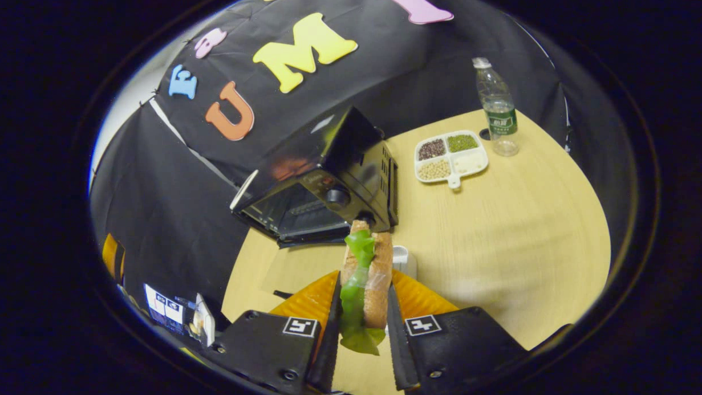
Tell me which of the surface at (293, 274) and the oven at (325, 178) is more distant from the lens.
The surface at (293, 274).
Verify: the plastic bottle at (498, 113) has smaller depth from the camera than the surface at (243, 265).
Yes.
From the viewpoint of this shot, is the surface at (475, 128) under 79 centimeters away?
Yes.
Report the depth value at the surface at (421, 239).
About 29.0 centimeters.
Who's farther from the camera here, the surface at (328, 130) or the surface at (305, 298)?
The surface at (328, 130).
